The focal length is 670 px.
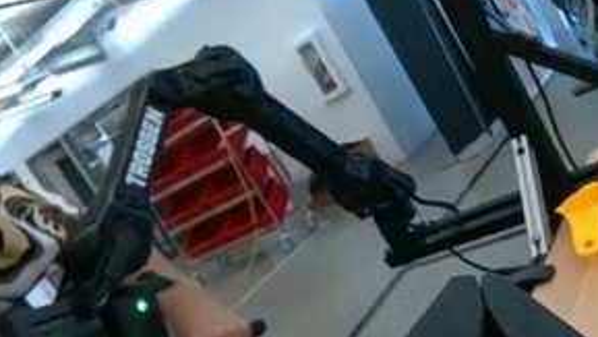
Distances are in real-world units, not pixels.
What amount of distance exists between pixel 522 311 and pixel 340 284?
3.963m

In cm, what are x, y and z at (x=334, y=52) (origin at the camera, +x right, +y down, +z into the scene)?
(30.9, -95.6, 564.3)

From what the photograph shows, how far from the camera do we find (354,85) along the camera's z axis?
5649 mm

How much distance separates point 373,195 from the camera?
921 millimetres

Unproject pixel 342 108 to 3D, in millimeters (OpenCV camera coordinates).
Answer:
(381, -501, 5693)

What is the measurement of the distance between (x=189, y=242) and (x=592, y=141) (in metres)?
5.040

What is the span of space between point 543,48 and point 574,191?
7.15 inches

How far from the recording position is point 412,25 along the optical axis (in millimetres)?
4997

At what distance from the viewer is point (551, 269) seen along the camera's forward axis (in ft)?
2.122

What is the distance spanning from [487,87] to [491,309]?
0.726 metres

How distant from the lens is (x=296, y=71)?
5.720 metres

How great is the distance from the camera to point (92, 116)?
5.726 metres

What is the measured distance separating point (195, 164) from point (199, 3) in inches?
52.23

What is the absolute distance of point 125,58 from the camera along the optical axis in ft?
19.095

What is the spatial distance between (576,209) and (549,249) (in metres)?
0.053

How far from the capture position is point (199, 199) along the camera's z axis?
5632mm

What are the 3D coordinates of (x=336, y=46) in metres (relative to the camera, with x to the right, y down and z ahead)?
(0.326, -1.006, 5.635)

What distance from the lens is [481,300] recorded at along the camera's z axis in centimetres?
9.1
